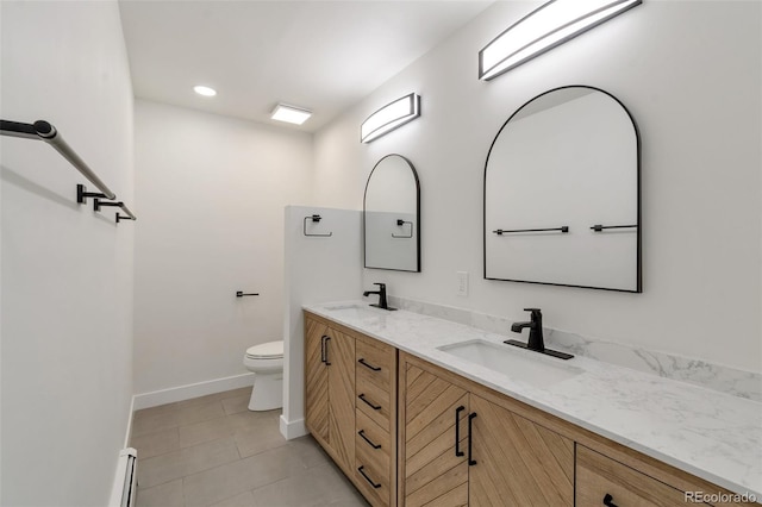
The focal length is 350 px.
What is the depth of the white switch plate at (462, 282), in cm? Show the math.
Edge pixels: (462, 271), (462, 296)
Physical span ≈ 14.4 cm
Span in the image = 296 − 271 = 25 px
Distance from the camera = focal length × physical span ÷ span in the image = 350 × 14.4 ÷ 25 = 201.6 cm
